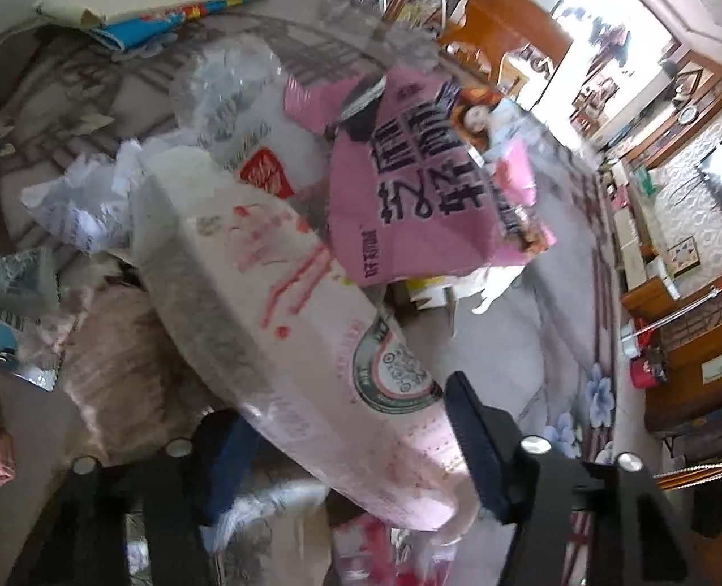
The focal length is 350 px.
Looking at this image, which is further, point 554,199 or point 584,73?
point 584,73

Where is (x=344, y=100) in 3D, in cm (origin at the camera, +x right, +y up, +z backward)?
(-0.6, 7.5, -12.1)

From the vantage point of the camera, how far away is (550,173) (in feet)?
1.393

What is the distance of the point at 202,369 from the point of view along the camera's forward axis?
9.0 cm

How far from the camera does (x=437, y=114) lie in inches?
4.22

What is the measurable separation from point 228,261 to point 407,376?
0.064m

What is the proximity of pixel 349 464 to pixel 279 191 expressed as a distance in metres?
0.098

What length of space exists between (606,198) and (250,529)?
3674mm

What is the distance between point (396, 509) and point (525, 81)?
70.8cm

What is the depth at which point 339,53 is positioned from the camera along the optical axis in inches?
13.44

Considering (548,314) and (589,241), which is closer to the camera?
(548,314)

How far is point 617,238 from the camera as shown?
2.292 metres

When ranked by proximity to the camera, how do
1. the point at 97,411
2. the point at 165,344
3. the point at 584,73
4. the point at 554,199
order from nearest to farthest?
1. the point at 97,411
2. the point at 165,344
3. the point at 554,199
4. the point at 584,73

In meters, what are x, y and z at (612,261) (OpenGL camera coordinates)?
(0.360, 0.043, -0.402)

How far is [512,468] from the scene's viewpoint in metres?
0.068

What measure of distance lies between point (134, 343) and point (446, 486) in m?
0.115

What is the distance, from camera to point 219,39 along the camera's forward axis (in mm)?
274

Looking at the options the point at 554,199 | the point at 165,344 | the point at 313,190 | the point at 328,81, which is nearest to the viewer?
the point at 165,344

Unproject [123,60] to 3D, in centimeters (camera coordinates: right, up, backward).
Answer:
(-22.1, 21.7, -21.2)

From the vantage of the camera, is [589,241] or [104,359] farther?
[589,241]

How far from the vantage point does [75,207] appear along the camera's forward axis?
0.109 meters

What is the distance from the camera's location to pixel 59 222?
11.2cm
